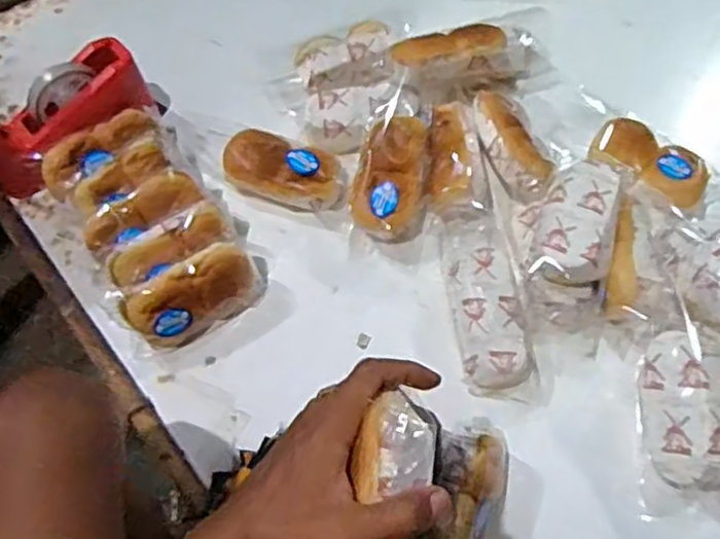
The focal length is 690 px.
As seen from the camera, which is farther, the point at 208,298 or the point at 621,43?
the point at 621,43

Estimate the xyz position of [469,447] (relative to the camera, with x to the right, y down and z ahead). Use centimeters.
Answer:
(9.7, 15.7, 60.7)

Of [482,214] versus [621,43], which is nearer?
[482,214]

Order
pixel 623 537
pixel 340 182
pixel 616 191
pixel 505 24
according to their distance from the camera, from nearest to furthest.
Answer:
pixel 623 537
pixel 616 191
pixel 340 182
pixel 505 24

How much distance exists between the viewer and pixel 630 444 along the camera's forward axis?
66.6 cm

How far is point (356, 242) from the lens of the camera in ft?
2.507

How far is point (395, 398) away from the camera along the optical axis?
40.1 centimetres

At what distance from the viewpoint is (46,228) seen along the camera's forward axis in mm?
775

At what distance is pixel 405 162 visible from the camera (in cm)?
76.3

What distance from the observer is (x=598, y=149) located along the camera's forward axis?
808 millimetres

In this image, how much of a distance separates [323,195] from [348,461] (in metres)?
0.453

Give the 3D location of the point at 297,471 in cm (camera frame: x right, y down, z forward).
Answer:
(-3.3, 10.8, 36.7)

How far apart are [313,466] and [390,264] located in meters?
0.411

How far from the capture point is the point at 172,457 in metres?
0.654

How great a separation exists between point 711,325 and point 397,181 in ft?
1.143

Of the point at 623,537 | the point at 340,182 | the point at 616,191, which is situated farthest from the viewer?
the point at 340,182

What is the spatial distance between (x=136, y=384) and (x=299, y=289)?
0.194 meters

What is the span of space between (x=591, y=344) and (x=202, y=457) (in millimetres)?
410

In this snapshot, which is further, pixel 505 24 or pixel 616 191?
pixel 505 24

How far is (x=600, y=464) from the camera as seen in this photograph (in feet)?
2.163

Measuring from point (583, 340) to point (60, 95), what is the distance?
24.82 inches

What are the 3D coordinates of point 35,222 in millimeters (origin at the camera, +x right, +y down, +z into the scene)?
(-369, -53, 783)

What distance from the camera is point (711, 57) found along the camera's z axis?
94.0 cm
